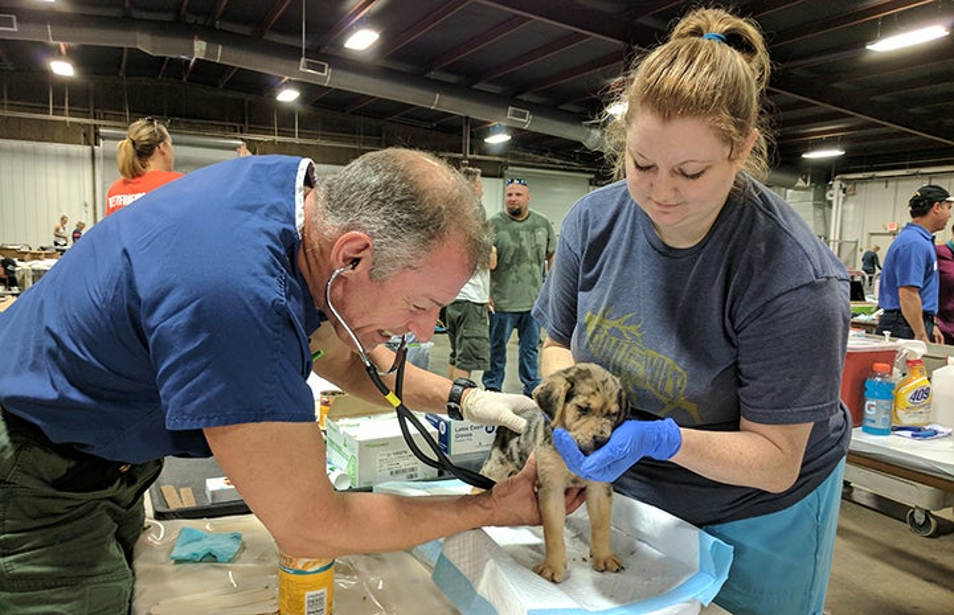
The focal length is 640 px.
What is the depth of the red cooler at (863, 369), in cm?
232.2
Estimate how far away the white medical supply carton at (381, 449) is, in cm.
167.7
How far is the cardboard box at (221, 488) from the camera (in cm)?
164.7
